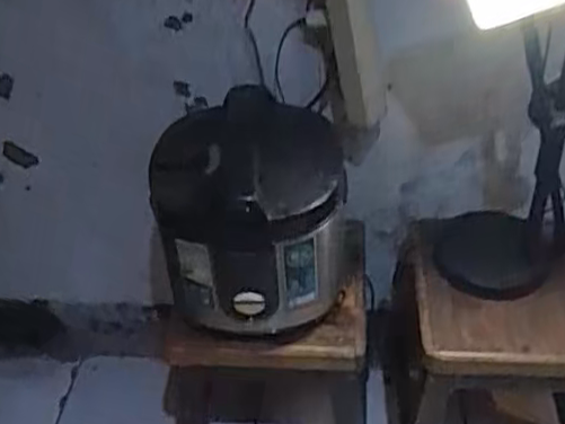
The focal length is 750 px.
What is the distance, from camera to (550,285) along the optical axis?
1118mm

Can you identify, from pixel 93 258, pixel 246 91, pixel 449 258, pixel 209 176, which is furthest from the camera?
pixel 93 258

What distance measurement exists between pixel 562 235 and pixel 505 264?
144 mm

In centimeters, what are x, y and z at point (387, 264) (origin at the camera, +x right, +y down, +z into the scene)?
(18.9, 9.4, 136.4)

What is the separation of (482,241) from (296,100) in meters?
0.39

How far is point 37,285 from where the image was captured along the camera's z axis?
164.8 cm

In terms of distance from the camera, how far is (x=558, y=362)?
3.484 ft

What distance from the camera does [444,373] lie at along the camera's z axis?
1.08 metres

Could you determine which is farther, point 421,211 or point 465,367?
point 421,211

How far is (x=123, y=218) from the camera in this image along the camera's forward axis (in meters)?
1.34

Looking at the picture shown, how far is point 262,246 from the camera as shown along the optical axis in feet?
3.26

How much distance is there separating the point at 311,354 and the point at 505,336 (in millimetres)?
283

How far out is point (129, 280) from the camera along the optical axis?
1.43 meters

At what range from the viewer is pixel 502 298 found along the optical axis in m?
1.14

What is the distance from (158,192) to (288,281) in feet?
0.82

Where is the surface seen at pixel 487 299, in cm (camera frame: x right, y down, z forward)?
(30.9, 13.2, 114.8)

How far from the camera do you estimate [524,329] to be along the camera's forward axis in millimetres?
1103

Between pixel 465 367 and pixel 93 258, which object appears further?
pixel 93 258

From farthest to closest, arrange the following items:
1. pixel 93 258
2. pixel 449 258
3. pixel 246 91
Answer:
pixel 93 258 → pixel 449 258 → pixel 246 91

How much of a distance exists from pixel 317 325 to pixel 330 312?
28 mm

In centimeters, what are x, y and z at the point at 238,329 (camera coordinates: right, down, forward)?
(-6.2, 16.6, 105.6)

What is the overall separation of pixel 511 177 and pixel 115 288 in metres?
0.78
